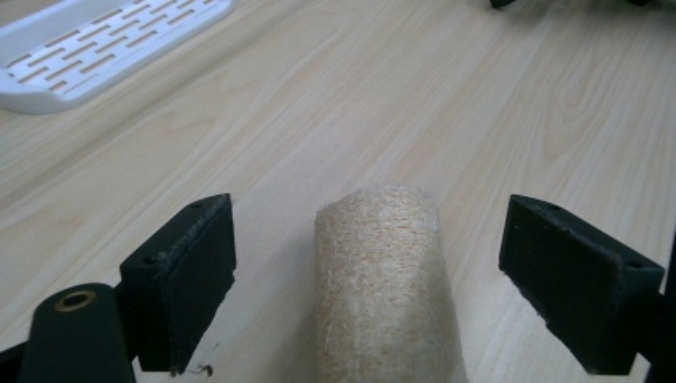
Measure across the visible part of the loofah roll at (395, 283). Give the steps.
True size ≈ 4.2 cm
Edges: (320, 285), (447, 283)
Size in pixels = sqrt((447 - 320)^2 + (285 - 283)^2) = 127 px
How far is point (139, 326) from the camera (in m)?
0.065
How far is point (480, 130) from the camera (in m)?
0.204
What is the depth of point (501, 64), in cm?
23.6
